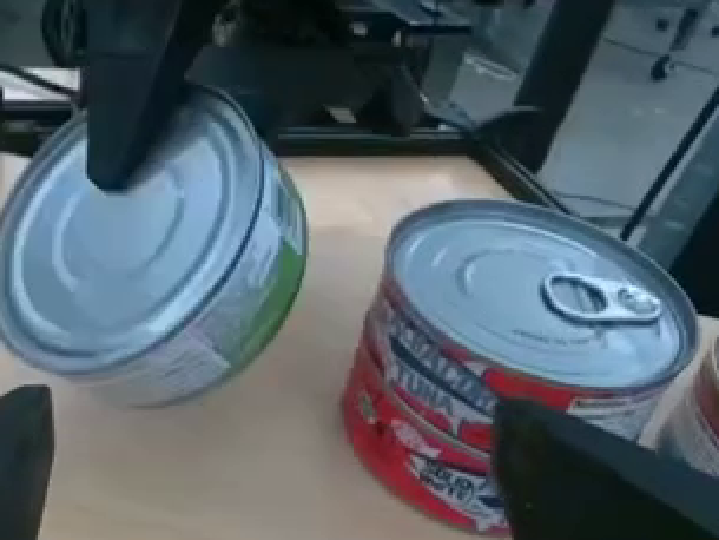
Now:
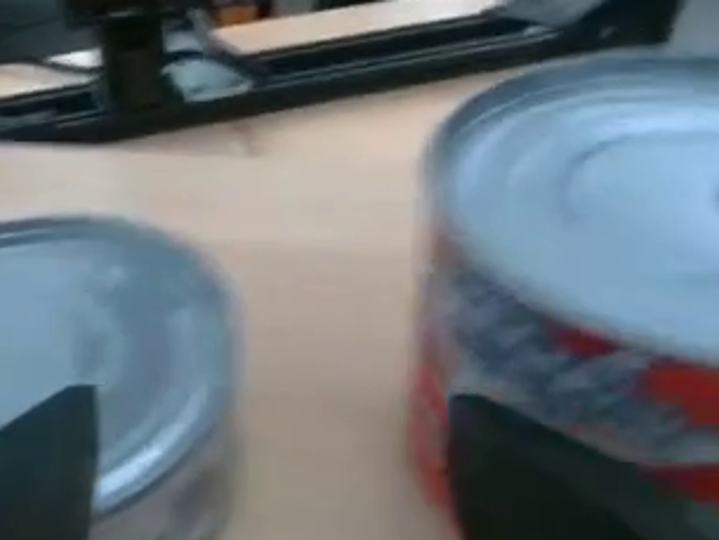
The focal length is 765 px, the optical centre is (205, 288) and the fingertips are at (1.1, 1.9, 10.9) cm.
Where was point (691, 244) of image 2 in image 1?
[521, 314]
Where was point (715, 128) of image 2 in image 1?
[545, 254]
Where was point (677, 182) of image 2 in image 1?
[520, 280]
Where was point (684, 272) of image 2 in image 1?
[515, 329]
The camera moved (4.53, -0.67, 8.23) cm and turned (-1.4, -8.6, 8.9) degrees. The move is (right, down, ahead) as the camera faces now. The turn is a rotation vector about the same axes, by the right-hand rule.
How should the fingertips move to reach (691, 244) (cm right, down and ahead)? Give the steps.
In image 1: (521, 314)
Lens distortion: small, but the shift is too small to rely on once the turn is undone
Depth ≈ 10.4 cm
Right of the camera = (x − centre x) × depth ÷ focal length = (691 − 205) × 10.4 ÷ 765 = 6.6 cm
Down from the camera = (y − centre y) × depth ÷ focal length = (244 − 288) × 10.4 ÷ 765 = -0.6 cm
Offset = (right, down, depth) − fingertips = (6.6, -0.6, 10.4) − (1.1, 1.9, 10.9) = (5.5, -2.5, -0.5) cm
Between the fingers? no
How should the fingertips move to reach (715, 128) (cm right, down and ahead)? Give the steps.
In image 1: (545, 254)
Lens distortion: small
With the camera's turn undone = (545, 254) rotated by (1.4, 8.6, -8.9) degrees = (682, 166)
Shift in y = 166 − 128 = 38 px
Pixels from centre = 166 − 288 = -122 px
Depth = (focal length × move down − pixels from centre × move ahead) ÷ shift = (765 × (-0.67) − (-122) × 8.23) ÷ 38 = (-512.55 − (-1004.06)) ÷ 38 = 491.51 ÷ 38 = 12.9 cm
Right of the camera = (x − centre x) × depth ÷ focal length = (715 − 205) × 12.9 ÷ 765 = 8.6 cm
Down from the camera = (y − centre y) × depth ÷ focal length = (128 − 288) × 12.9 ÷ 765 = -2.7 cm
Offset = (right, down, depth) − fingertips = (8.6, -2.7, 12.9) − (1.1, 1.9, 10.9) = (7.5, -4.6, 2.0) cm
Between the fingers? no
